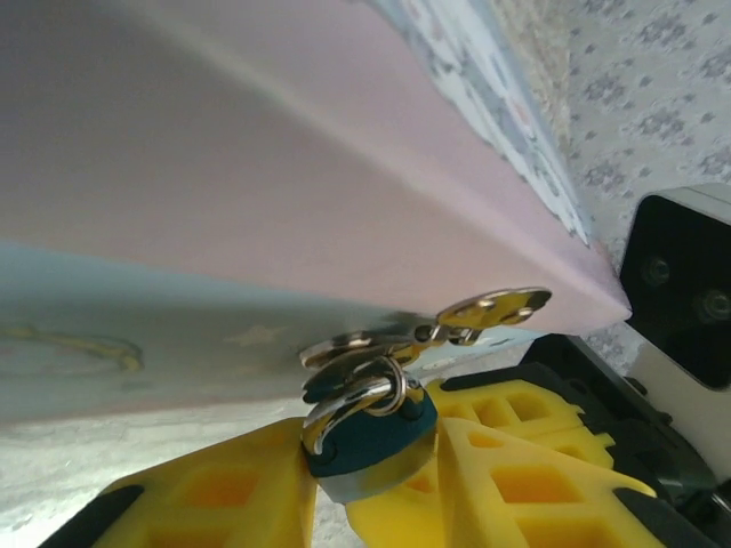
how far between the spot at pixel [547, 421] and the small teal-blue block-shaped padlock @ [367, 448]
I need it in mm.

Roughly 65 mm in a straight line.

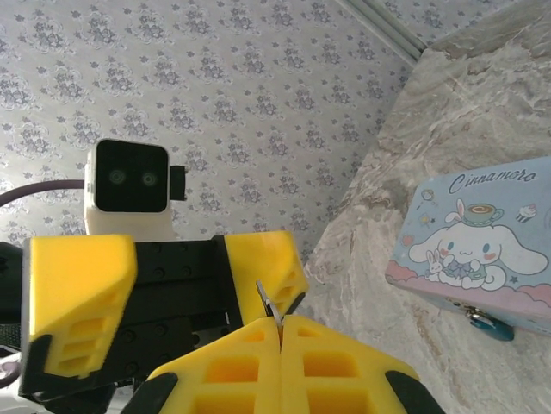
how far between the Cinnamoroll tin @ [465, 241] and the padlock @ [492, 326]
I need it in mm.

Roughly 76 mm in a straight line.

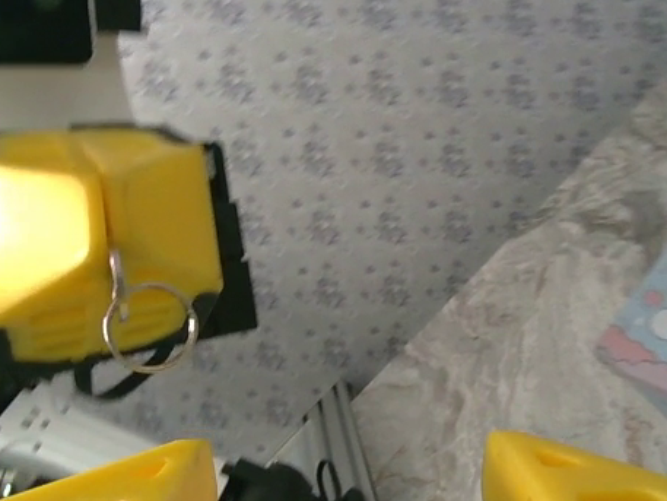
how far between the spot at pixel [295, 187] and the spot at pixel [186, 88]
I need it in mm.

Roughly 171 mm in a straight line.

